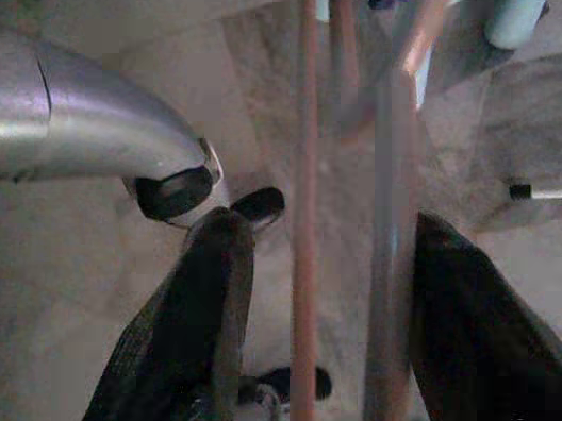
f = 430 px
The distance from the camera to the spot at <179, 21> comes out to 93.3 cm.
The estimated depth of the spot at <324, 400> from the camera is 69.4 cm.
In this image, the depth of the spot at <542, 94> is roughly 77.3 cm.
Ranking the spot at <389, 279> and the spot at <551, 238> by depth, the farther comes out as the spot at <551, 238>.
